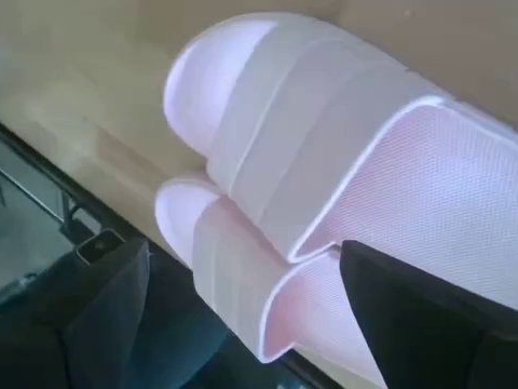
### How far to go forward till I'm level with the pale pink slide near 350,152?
Moving straight along its axis, the tool tip reaches the level of the pale pink slide near 350,152 after 3.2 cm.

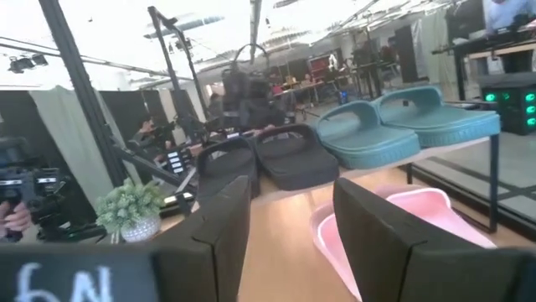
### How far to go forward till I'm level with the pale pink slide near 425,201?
Moving straight along its axis, the tool tip reaches the level of the pale pink slide near 425,201 after 27.6 cm.

